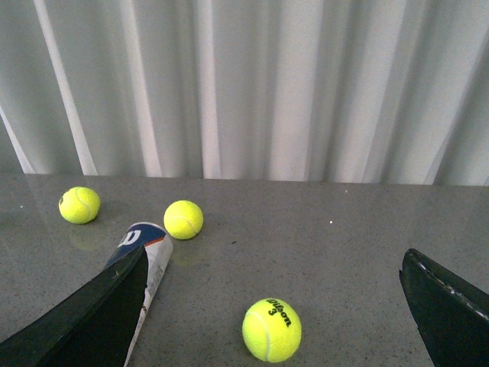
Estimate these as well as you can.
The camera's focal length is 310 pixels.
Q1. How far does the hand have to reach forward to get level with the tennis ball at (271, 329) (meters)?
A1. 0.125

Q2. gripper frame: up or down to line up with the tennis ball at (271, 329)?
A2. down

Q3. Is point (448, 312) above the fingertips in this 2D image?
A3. no

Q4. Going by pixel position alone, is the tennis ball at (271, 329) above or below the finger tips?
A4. below

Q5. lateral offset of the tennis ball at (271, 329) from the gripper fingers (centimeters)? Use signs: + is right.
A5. 2.0

